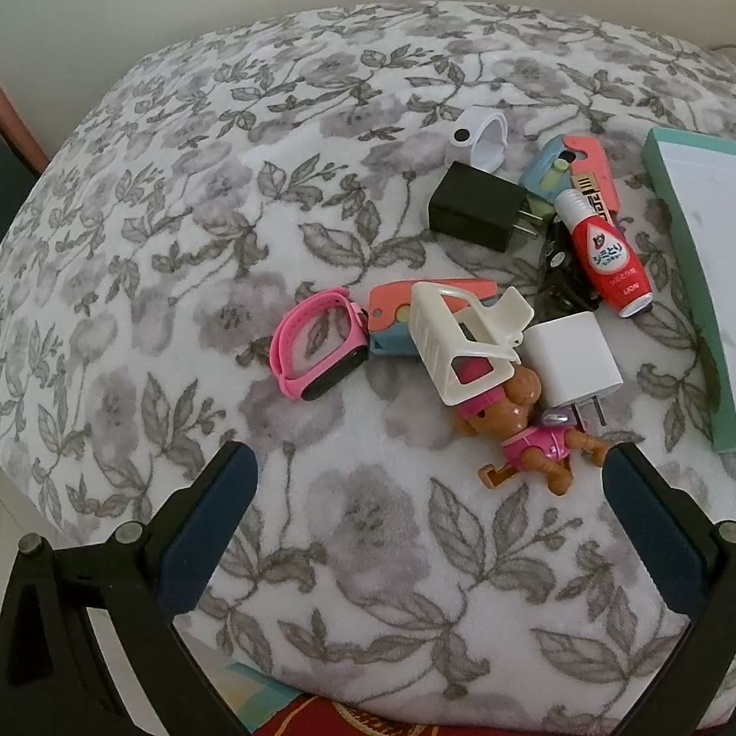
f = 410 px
Q: If you pull the white plastic holder at (497,326) toward the centre of the photo, on which side of it are you, right or left?
(1) left
(2) right
A: 1
Q: With x set to the pink watch at (309,386)'s center column, would img[:, :x] contain the brown toy dog at (497,413)'s center?
(1) no
(2) yes
A: 1
Q: Filling the blank in 'the brown toy dog at (497,413) is to the ___ of the pink watch at (309,386)', which word makes it false, right or left?
(1) left
(2) right
A: 1
